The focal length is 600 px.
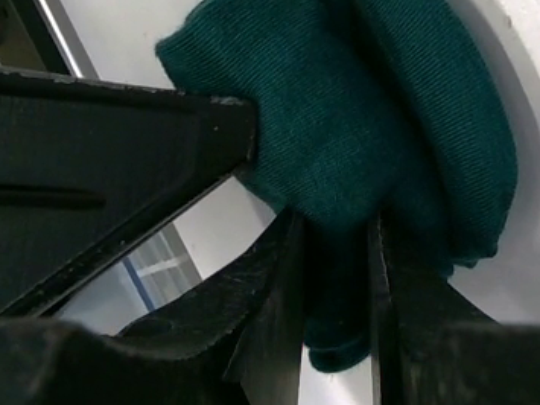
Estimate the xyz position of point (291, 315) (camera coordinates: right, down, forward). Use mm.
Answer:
(4, 20, 107)

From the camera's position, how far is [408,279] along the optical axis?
0.092m

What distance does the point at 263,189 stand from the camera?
14.0 cm

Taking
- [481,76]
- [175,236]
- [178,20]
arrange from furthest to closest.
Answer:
1. [175,236]
2. [178,20]
3. [481,76]

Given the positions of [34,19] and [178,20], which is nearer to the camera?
[178,20]

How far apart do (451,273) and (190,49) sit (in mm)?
81

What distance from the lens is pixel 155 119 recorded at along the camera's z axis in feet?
0.416

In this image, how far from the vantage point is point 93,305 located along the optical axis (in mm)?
483

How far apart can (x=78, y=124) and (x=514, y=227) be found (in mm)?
98

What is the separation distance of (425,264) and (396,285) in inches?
0.46

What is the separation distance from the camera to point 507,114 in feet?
0.399

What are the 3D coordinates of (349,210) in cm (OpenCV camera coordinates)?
(1.7, 0.2, 12.8)

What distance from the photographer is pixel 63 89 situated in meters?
0.122

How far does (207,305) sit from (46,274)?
5.4 centimetres

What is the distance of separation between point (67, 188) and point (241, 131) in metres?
0.036

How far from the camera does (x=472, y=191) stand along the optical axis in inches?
4.93

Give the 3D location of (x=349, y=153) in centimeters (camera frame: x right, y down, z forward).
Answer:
(1.7, -1.1, 12.6)

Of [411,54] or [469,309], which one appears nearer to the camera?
[469,309]

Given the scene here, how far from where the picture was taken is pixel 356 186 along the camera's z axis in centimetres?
12.7

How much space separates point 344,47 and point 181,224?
180mm

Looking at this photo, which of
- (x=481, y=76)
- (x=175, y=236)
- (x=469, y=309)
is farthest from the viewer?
(x=175, y=236)

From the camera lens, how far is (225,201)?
246 mm
